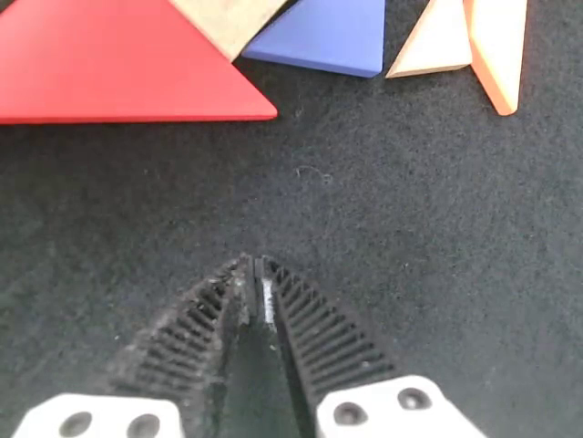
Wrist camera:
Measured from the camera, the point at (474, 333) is 160 mm away.
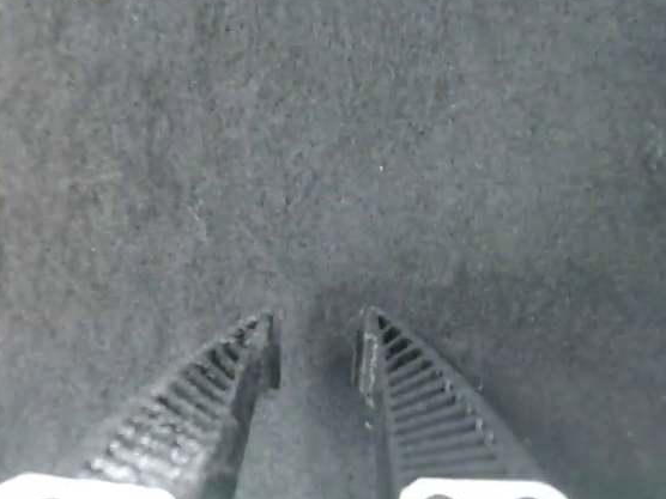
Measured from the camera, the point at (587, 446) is 124 mm away.
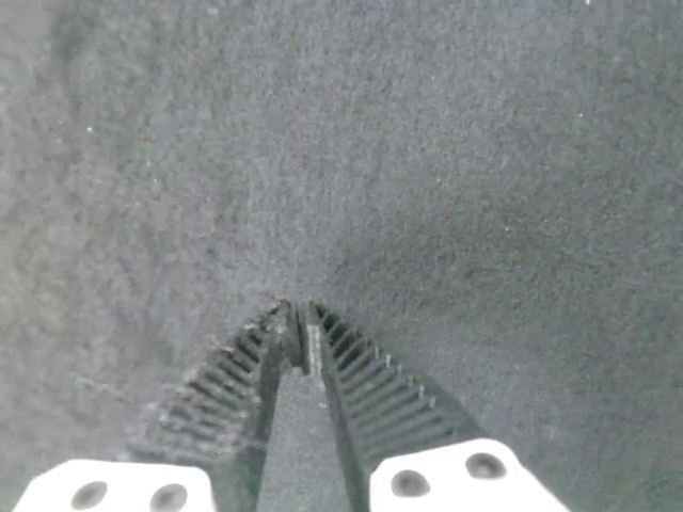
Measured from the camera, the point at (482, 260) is 137 mm away.
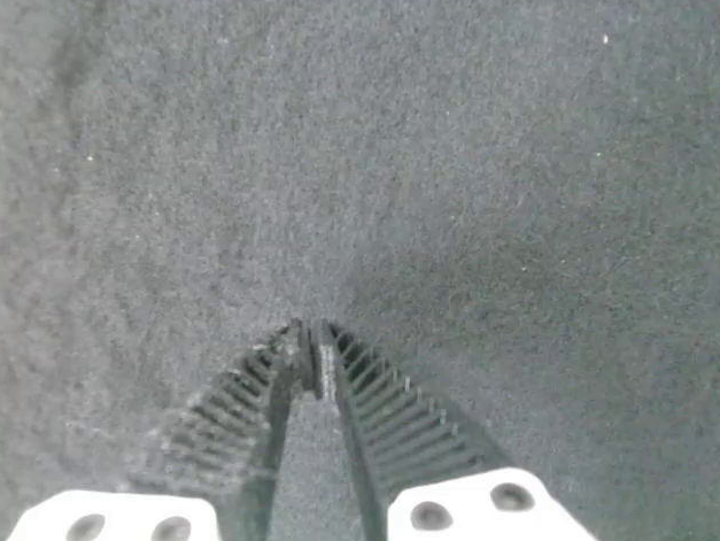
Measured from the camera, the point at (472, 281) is 141 mm away.
